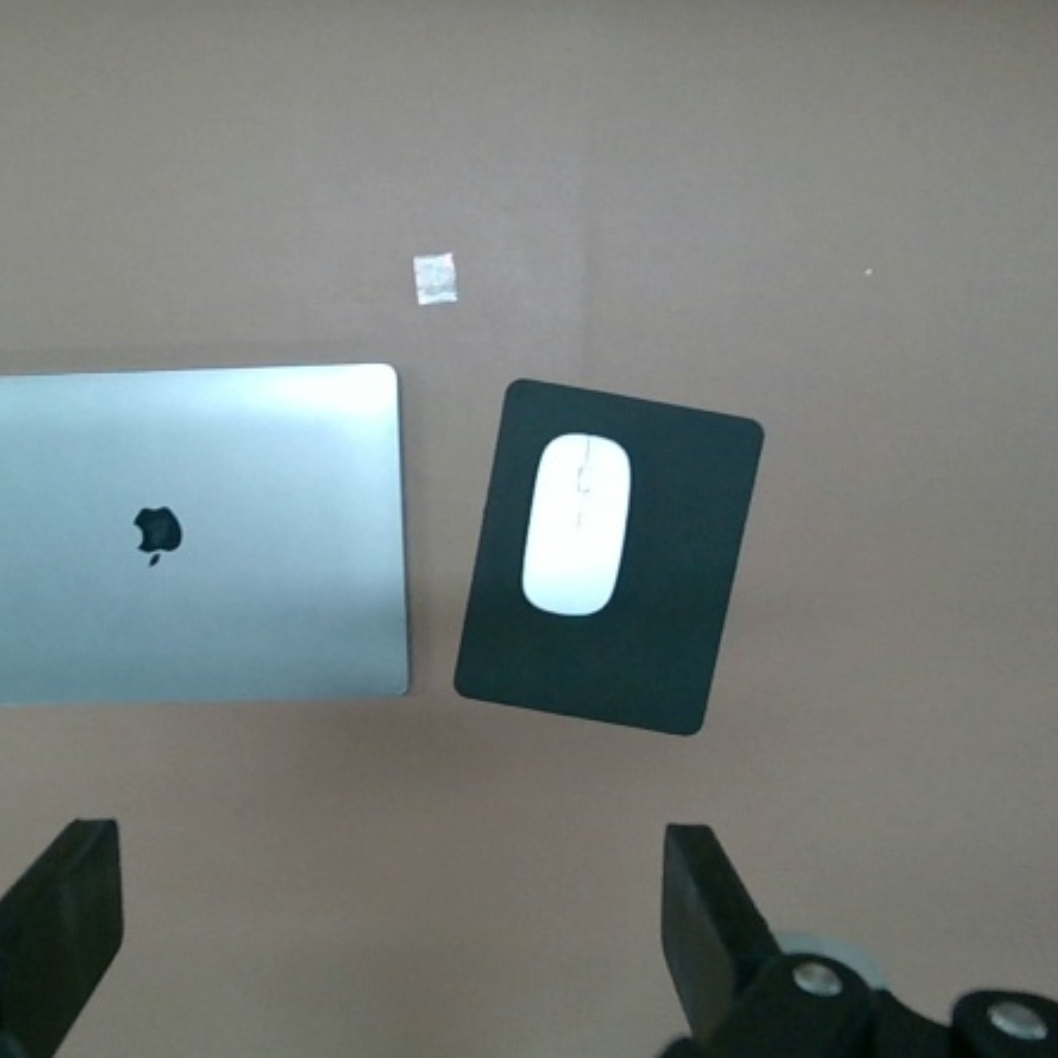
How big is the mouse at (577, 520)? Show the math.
Actual size ≈ 11.4 cm
Endpoints: (564, 615), (590, 436)
Apparent size = √((590 − 564)² + (615 − 436)²) = 181 px
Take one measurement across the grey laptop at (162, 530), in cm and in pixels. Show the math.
Actual size ≈ 20.8 cm
Endpoints: (157, 371), (168, 699)
Apparent size = √((168 − 157)² + (699 − 371)²) = 328 px
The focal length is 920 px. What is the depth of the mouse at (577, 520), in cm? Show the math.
Depth = focal length × actual size / apparent size = 920 × 11.4 / 181 = 57.9 cm
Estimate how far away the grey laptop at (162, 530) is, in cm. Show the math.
Depth = focal length × actual size / apparent size = 920 × 20.8 / 328 = 58.3 cm
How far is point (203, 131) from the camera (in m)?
0.56
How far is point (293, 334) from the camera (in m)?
0.57
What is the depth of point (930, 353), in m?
0.56
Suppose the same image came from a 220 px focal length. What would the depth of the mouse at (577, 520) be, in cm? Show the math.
Depth = focal length × actual size / apparent size = 220 × 11.4 / 181 = 13.9 cm
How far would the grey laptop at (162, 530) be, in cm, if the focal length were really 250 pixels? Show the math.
Depth = focal length × actual size / apparent size = 250 × 20.8 / 328 = 15.9 cm
